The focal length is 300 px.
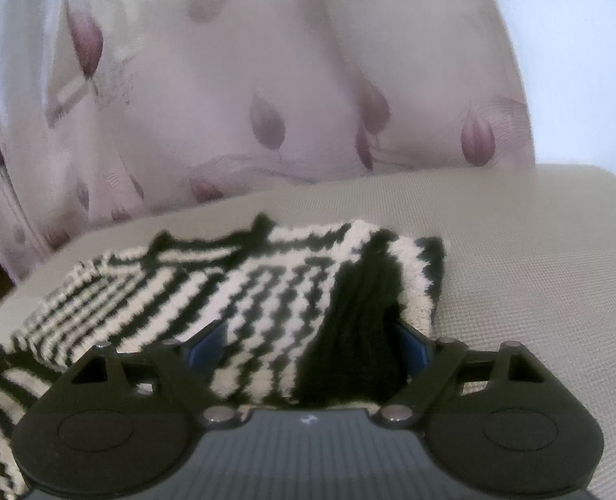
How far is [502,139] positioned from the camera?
34.0 centimetres

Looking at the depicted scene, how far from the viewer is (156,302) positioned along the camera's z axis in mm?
220

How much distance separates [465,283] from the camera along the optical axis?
0.191 metres

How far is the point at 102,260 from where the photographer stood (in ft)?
1.208

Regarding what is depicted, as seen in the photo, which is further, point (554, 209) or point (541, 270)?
point (554, 209)

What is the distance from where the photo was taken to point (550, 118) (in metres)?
0.300

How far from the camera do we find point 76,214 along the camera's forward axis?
0.599m

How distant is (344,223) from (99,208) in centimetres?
60.2

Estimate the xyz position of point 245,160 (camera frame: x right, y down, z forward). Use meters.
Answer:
(-0.097, -0.138, 0.447)

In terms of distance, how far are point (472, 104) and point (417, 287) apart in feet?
1.004

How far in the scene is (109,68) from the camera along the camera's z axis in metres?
0.329

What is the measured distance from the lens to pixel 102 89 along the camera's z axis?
34.5 cm

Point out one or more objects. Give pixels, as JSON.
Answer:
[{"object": "solid black cuff", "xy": [361, 327]}]

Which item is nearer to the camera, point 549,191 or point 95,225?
point 549,191

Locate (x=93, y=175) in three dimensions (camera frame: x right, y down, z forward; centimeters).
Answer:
(-47.1, -16.4, 52.6)

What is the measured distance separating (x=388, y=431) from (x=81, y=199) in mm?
790

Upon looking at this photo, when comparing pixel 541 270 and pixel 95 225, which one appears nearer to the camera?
pixel 541 270

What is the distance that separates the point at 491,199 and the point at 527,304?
165 mm
